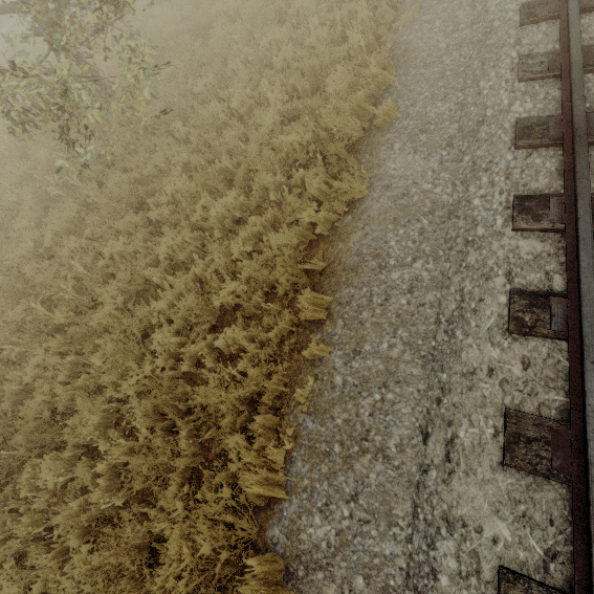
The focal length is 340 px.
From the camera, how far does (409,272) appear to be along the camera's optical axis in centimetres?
363

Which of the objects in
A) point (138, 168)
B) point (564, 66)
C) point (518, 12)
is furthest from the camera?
point (138, 168)

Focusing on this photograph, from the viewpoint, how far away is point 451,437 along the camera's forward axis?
2852 mm

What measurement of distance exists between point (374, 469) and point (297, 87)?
6.37 meters

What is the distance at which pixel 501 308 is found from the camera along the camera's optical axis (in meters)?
3.07

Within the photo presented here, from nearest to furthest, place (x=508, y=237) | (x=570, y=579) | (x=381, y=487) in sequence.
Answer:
(x=570, y=579) → (x=381, y=487) → (x=508, y=237)

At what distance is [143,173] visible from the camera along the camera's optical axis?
6.15 metres

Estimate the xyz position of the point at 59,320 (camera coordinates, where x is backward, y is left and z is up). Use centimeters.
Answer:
(-523, 383, -36)

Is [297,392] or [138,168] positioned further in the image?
[138,168]

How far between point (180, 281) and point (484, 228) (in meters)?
4.02

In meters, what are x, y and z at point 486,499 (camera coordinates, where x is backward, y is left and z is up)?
(-2.59, -1.39, -1.48)

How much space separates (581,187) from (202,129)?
599 centimetres

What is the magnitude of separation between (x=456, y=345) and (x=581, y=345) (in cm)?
86

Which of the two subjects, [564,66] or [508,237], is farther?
[564,66]

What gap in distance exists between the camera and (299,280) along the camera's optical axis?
4.27 metres

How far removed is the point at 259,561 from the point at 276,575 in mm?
195

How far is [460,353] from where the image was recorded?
3075 millimetres

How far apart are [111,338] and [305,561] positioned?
12.7 feet

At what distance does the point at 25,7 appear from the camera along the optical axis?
4715mm

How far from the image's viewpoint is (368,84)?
5061 millimetres

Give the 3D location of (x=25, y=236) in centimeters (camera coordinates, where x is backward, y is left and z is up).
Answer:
(-679, 575, 129)

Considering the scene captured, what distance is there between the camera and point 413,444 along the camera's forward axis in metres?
3.01

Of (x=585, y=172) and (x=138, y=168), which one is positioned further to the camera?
(x=138, y=168)
